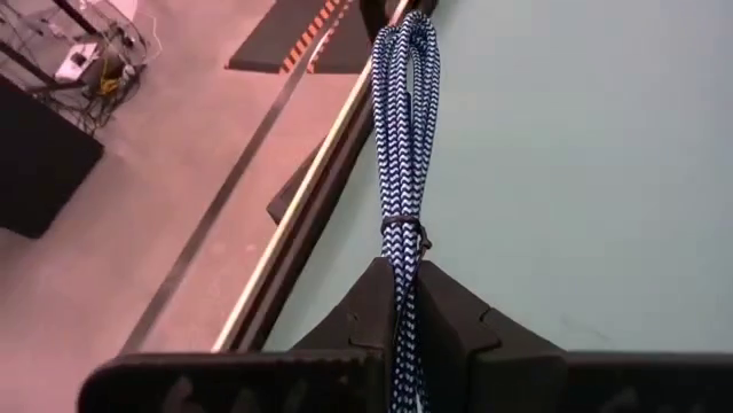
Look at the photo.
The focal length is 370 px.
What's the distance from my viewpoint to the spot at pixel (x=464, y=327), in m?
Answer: 0.07 metres
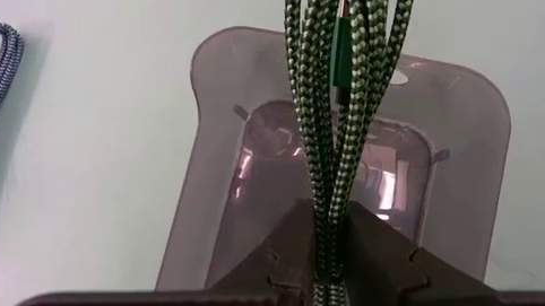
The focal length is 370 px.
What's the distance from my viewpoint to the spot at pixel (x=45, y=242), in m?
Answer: 0.27 metres
